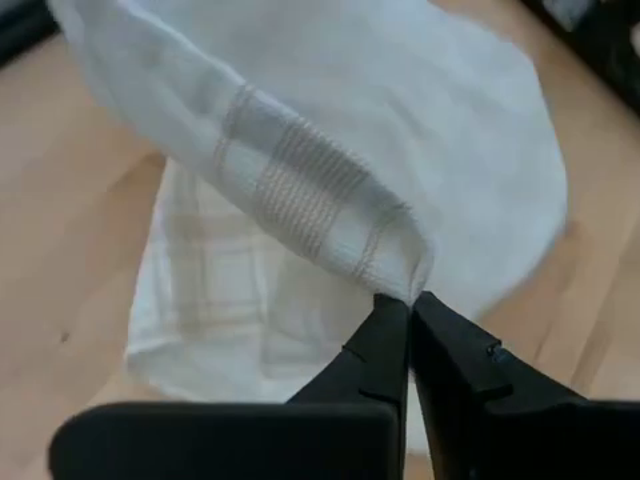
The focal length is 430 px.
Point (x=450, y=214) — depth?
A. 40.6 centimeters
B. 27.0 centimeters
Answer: A.
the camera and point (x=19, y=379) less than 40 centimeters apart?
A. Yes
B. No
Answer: A.
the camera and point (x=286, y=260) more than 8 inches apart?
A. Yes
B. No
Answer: A.
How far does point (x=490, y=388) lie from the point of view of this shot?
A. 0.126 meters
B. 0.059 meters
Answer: B.
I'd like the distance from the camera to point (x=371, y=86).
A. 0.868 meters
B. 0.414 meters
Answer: B.
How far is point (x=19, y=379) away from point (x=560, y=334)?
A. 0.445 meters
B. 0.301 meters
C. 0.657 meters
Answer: A.
